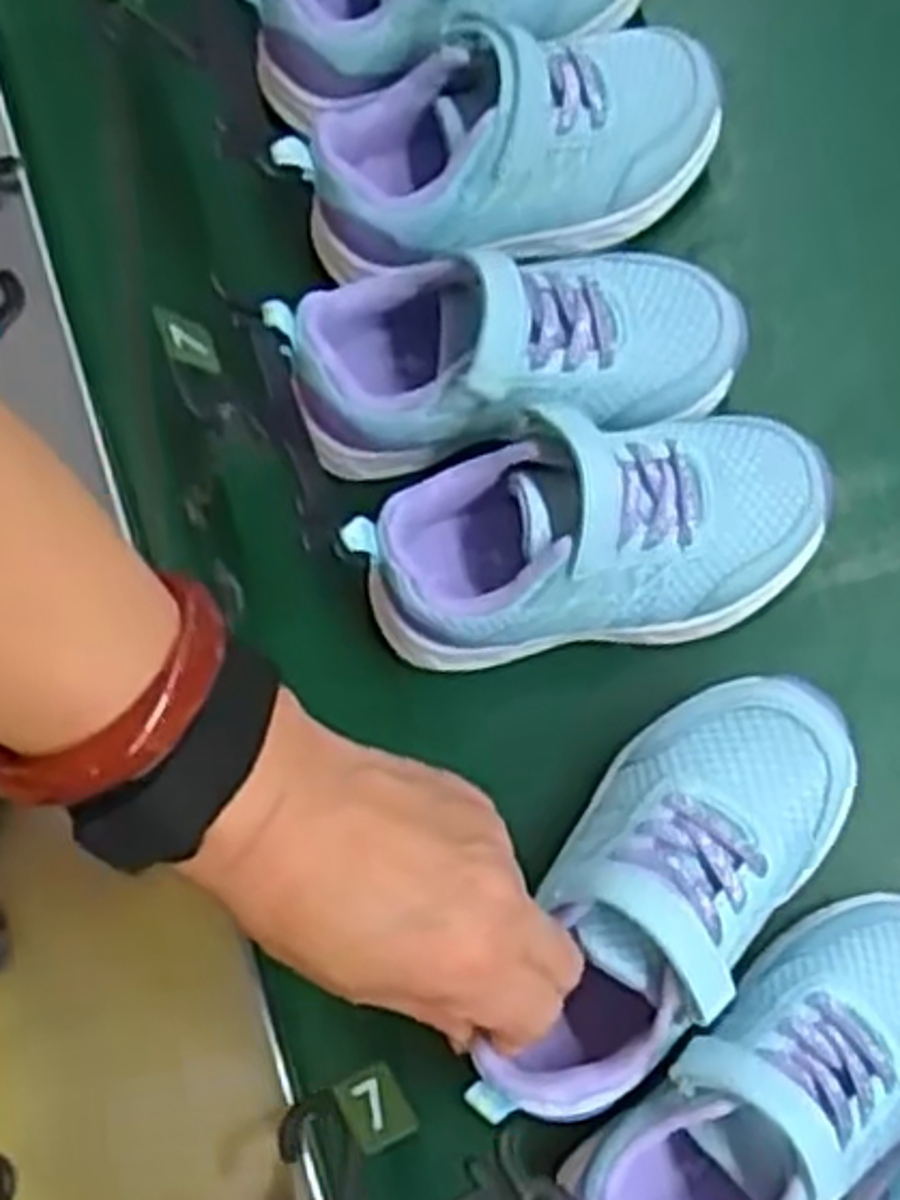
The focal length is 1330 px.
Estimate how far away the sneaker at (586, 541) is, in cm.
46.1
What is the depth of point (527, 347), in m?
0.443
